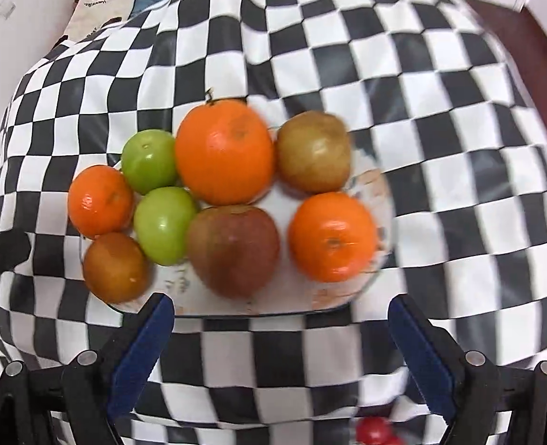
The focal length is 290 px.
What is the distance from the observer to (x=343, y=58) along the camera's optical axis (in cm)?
22.5

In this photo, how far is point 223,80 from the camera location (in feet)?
0.750

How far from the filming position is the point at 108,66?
0.241 meters

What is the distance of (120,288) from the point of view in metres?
0.183

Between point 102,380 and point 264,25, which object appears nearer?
point 102,380

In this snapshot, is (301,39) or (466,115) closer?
(466,115)

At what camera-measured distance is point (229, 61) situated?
22.6 centimetres

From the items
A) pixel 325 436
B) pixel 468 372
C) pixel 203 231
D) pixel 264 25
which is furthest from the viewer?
pixel 264 25

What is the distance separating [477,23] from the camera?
19.6 cm

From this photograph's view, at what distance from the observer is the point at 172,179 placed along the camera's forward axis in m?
0.215

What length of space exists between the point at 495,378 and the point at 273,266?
0.149 m

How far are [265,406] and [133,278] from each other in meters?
0.134

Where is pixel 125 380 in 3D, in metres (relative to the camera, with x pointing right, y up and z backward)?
(-0.045, -0.048, -0.071)

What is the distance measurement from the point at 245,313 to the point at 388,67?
23.4 cm

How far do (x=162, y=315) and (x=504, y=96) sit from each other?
30.1 centimetres

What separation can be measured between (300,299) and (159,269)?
116mm

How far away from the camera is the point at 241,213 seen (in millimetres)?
184

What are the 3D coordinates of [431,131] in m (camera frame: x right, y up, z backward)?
(0.130, 0.075, -0.208)

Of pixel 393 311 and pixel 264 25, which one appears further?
pixel 264 25

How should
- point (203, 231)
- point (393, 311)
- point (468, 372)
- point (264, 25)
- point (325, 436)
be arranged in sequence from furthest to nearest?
point (264, 25)
point (325, 436)
point (203, 231)
point (393, 311)
point (468, 372)

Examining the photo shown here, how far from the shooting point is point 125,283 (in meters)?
0.185

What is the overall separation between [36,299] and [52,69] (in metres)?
0.262

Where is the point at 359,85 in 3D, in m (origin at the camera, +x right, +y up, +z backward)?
(0.074, 0.118, -0.225)
